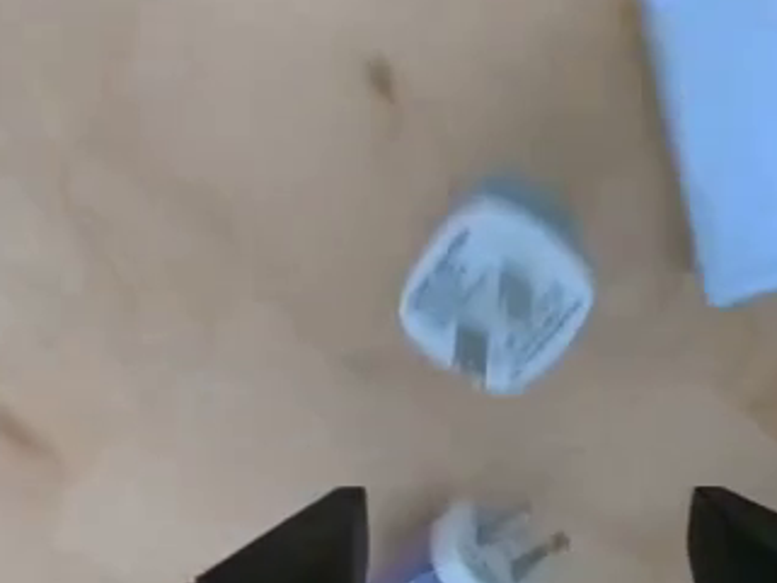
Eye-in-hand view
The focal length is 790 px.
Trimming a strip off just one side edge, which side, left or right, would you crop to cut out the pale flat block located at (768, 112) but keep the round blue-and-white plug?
right
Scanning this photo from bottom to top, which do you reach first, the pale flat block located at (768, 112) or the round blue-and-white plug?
the round blue-and-white plug
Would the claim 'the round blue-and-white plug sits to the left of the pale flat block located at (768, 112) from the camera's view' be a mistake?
no
